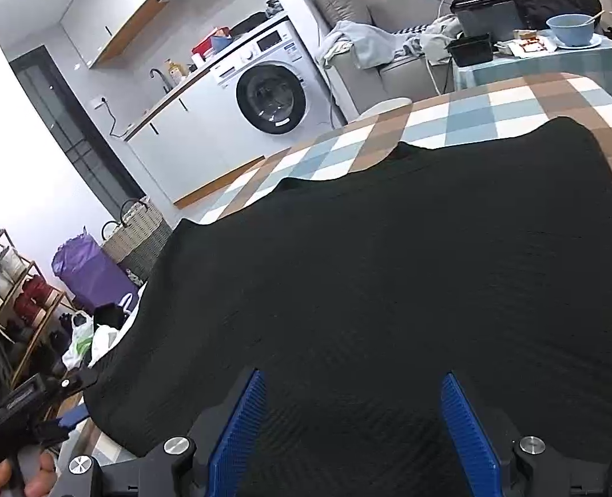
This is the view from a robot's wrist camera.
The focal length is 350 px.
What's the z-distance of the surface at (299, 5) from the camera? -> 1858 millimetres
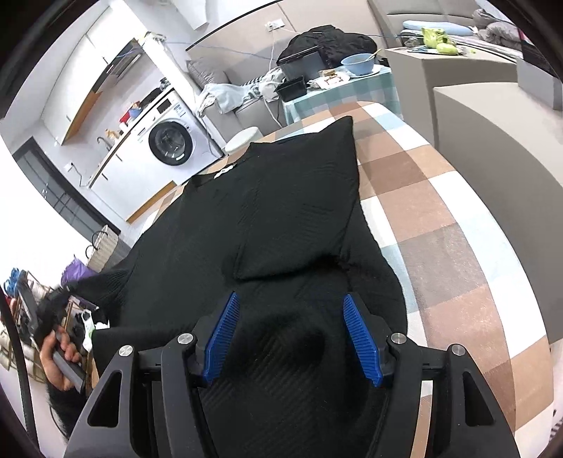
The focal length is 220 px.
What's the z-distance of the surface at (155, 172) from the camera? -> 2149 millimetres
